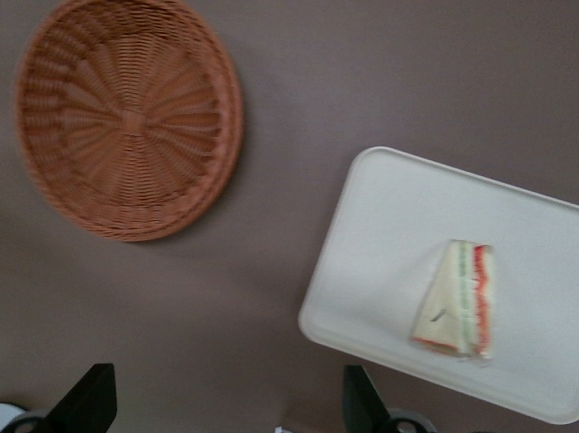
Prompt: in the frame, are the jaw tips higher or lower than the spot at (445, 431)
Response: higher

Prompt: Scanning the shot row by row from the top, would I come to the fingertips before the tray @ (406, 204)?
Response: no

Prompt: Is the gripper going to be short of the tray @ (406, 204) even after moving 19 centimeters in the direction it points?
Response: yes

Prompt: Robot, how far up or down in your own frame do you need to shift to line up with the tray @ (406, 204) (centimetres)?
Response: 4.9 centimeters up

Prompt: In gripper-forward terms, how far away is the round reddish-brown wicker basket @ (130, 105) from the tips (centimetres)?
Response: 37.1 centimeters

